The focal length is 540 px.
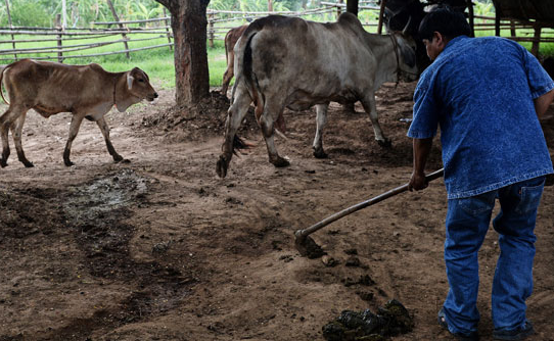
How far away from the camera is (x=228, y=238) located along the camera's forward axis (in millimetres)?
4537

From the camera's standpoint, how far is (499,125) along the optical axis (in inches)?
104

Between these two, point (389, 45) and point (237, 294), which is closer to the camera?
point (237, 294)

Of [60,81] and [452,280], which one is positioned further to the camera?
[60,81]

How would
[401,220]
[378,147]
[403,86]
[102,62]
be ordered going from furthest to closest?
[102,62] > [403,86] > [378,147] > [401,220]

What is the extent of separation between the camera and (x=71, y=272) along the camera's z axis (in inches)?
154

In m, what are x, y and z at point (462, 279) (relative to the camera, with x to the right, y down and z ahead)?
(0.97, 0.57, 2.86)

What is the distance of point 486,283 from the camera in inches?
143

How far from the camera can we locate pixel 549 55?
13.5 metres

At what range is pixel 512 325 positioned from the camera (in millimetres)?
2868

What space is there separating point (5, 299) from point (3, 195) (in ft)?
6.33

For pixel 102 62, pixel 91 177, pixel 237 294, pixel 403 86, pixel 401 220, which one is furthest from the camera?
pixel 102 62

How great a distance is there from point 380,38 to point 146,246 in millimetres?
4673

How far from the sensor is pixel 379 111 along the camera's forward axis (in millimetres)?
9442

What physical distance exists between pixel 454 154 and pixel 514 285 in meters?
0.77

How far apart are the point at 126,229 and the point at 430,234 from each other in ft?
8.49

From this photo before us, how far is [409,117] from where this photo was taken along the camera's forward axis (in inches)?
351

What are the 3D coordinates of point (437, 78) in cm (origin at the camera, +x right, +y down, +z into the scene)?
(81, -47, 273)

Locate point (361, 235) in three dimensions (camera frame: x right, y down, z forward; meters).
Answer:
(0.70, 0.54, 4.48)

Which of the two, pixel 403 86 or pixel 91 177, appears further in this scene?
pixel 403 86

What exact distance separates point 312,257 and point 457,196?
1518mm

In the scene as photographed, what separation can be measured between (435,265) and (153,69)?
12390 millimetres

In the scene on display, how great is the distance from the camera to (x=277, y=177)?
20.4 feet
